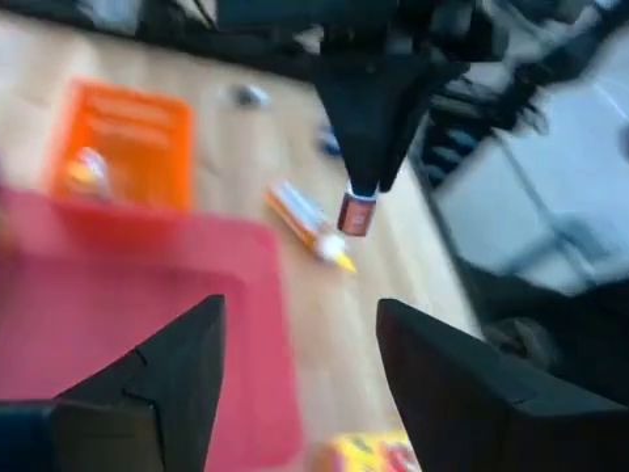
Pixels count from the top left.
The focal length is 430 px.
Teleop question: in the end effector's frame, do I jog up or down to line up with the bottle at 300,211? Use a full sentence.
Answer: In the gripper's own frame, pointing straight at the bottle at 300,211 requires the gripper to move down.
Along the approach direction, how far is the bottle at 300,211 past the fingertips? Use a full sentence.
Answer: Along the tool axis, the bottle at 300,211 sits beyond the tool tip by 31.7 cm.
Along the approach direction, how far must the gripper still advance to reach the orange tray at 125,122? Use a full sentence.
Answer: Along where the gripper points, the separation between its tips and the orange tray at 125,122 is 35.1 cm.
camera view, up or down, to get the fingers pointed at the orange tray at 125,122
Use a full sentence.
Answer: To aim directly at the orange tray at 125,122, the end effector must shift, in its own camera frame, up.
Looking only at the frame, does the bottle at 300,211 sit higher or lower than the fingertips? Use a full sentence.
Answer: The bottle at 300,211 is higher in the frame.
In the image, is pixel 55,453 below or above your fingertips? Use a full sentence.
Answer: In the image, pixel 55,453 is below the fingertips.
